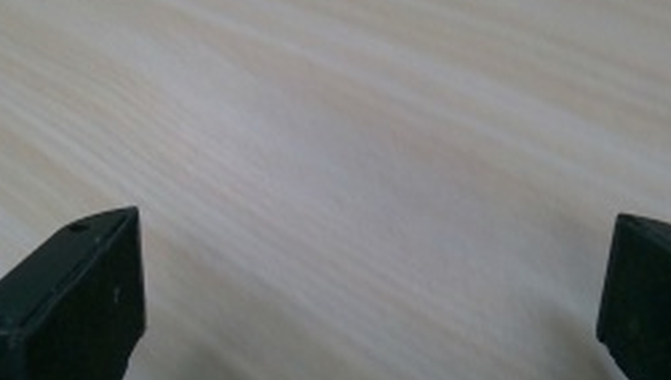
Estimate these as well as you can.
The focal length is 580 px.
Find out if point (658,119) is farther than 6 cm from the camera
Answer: Yep.
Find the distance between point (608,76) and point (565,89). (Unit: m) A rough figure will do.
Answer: 0.01 m.
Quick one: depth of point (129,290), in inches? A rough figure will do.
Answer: 3 in.
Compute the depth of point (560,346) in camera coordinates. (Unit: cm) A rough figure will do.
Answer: 11 cm.
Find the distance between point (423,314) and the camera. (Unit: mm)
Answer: 111 mm.
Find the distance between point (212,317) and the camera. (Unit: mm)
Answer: 112 mm.
